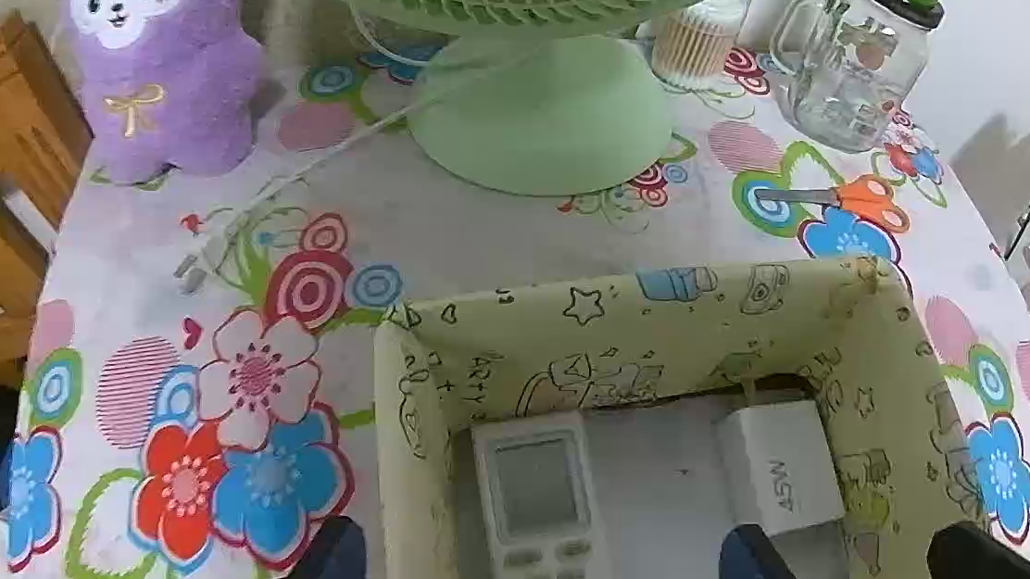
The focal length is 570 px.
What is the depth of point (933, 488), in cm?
17.1
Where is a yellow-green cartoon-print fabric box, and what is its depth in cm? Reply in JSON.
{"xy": [654, 294], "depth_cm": 17.8}
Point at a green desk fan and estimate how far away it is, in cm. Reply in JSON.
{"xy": [533, 118], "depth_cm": 31.3}
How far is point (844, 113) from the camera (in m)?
0.328
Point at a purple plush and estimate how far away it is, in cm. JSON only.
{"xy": [163, 34], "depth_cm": 22.0}
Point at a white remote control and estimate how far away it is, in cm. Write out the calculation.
Location: (547, 562)
Endpoints: (496, 577), (610, 557)
Span in pixels = √((610 - 496)² + (577 - 557)²) = 116 px
Actual span ≈ 4.3 cm
Depth = focal length × actual span / span in pixels = 570 × 4.3 / 116 = 21.1 cm
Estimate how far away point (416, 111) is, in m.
0.327
